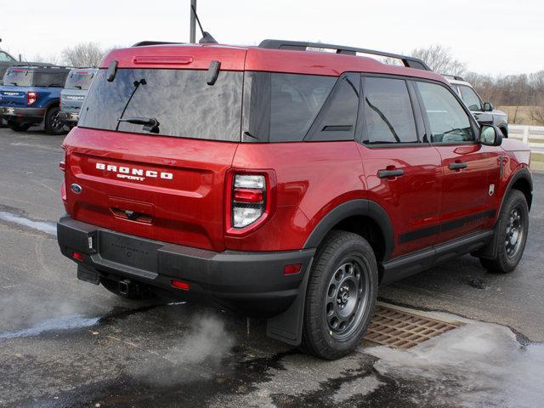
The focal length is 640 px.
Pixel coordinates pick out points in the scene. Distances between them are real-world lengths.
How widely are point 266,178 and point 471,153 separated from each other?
2482mm

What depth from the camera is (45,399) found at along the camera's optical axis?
3410 millimetres

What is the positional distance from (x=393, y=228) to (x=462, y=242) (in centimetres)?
123

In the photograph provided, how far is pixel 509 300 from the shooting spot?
5441mm

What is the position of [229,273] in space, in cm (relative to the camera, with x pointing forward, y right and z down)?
(351, -23, 38)

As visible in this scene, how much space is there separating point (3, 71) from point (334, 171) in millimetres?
24023

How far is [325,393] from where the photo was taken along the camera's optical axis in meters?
3.60

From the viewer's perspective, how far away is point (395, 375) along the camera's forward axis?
385 cm

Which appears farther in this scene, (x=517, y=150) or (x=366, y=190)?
(x=517, y=150)

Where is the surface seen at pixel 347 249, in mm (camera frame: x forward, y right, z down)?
(3984, 470, 284)

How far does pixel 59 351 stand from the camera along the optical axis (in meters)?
4.05

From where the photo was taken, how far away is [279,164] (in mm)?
3516

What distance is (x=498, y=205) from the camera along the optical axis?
5.80 meters

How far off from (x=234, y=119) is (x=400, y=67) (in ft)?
5.83

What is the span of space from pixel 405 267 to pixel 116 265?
2064 mm

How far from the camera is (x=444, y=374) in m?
3.90

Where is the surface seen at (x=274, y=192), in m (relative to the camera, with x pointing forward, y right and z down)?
(3.46, 0.01, -0.06)

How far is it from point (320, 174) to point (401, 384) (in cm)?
131

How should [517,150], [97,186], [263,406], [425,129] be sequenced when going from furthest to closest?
[517,150], [425,129], [97,186], [263,406]

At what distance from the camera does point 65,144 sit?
433 cm

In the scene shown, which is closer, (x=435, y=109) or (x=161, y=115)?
(x=161, y=115)

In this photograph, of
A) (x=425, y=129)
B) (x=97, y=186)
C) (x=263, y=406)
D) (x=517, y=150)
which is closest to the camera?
(x=263, y=406)
